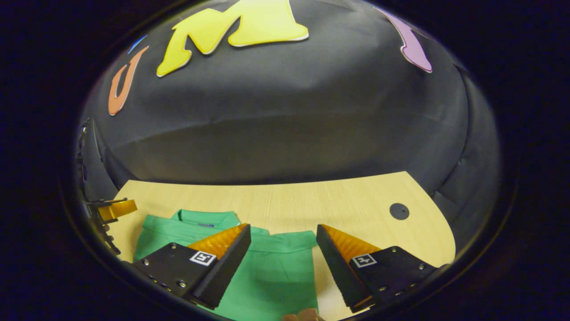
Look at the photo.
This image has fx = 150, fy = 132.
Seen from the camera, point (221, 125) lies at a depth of 9.8 in.
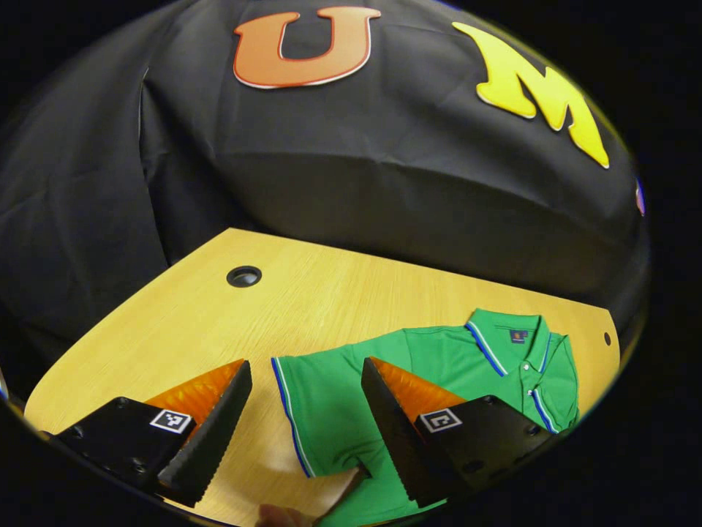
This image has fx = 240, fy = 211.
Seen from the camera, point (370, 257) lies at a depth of 15.3 in.
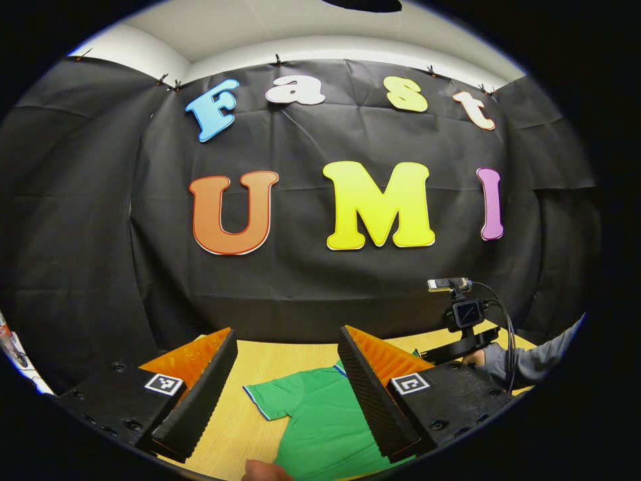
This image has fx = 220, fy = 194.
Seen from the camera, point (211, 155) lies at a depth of 26.0 in.
